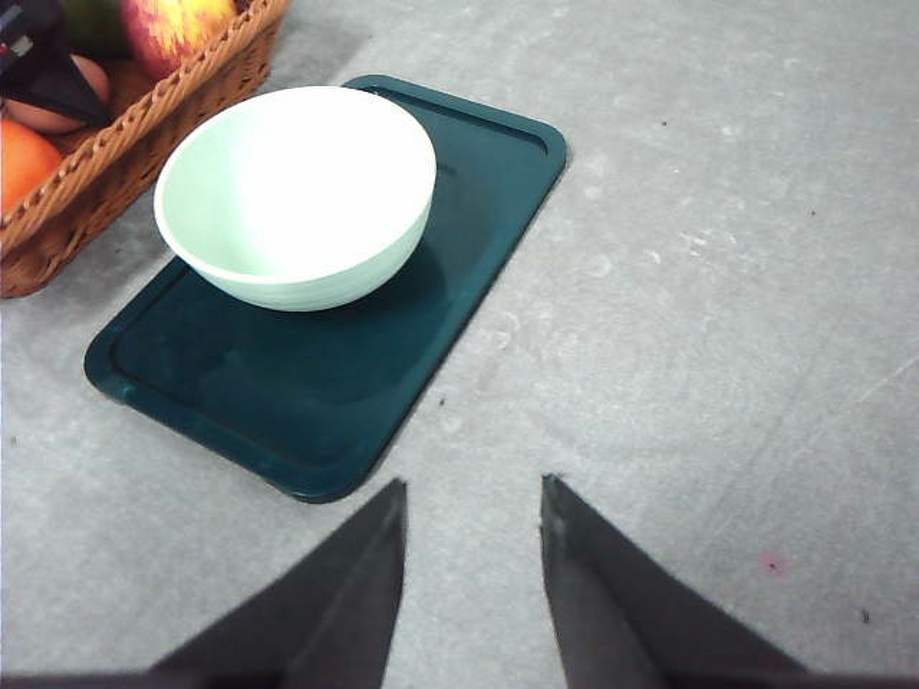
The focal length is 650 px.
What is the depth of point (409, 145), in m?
0.33
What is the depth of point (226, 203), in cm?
34.2
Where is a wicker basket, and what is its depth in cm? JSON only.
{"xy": [112, 164], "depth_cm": 35.6}
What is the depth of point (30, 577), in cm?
27.6
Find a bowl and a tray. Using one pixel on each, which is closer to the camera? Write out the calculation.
Bowl: at (292, 200), depth ≈ 36.1 cm
Tray: at (302, 398), depth ≈ 31.3 cm
Depths: 31.3 < 36.1
Answer: tray
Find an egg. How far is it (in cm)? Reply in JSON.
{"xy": [43, 121], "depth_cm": 39.0}
